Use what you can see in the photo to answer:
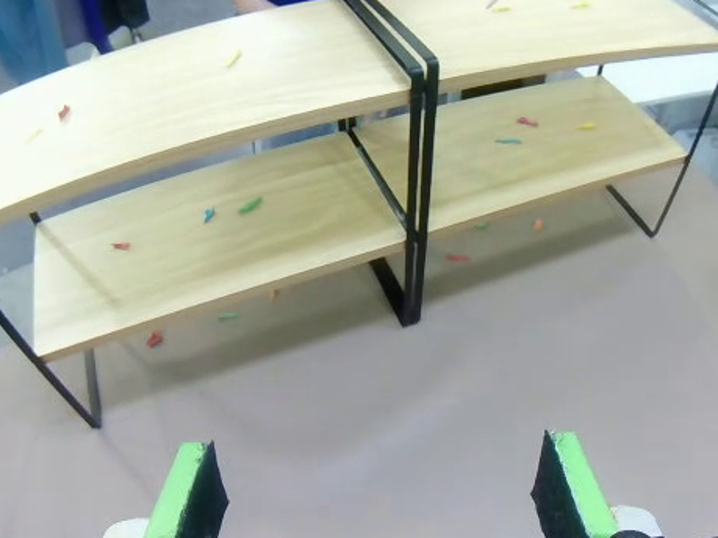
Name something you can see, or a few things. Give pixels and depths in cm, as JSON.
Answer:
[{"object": "shelves", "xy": [180, 99], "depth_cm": 44.1}, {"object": "worktop", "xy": [491, 371], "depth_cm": 66.0}]

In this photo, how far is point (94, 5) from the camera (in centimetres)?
196.8

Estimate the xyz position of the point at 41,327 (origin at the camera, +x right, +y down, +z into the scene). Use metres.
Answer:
(-0.328, 0.057, 0.522)

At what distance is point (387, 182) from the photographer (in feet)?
2.073

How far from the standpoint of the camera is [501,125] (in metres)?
0.693

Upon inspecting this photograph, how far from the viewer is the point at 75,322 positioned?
0.525m

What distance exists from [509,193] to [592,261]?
0.741 feet

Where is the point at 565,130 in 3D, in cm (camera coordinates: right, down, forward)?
(26.5, -18.1, 68.7)

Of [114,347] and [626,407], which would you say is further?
[114,347]

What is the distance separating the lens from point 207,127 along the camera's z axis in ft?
1.361

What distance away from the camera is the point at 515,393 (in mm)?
641

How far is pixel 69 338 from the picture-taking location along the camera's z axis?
513 mm

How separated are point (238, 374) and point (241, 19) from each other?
404 mm

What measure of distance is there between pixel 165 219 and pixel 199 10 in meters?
2.800

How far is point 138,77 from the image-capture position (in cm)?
46.9

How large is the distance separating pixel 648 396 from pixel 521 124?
1.244ft

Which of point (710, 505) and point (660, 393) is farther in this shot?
point (660, 393)

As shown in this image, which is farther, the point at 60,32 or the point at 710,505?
the point at 60,32
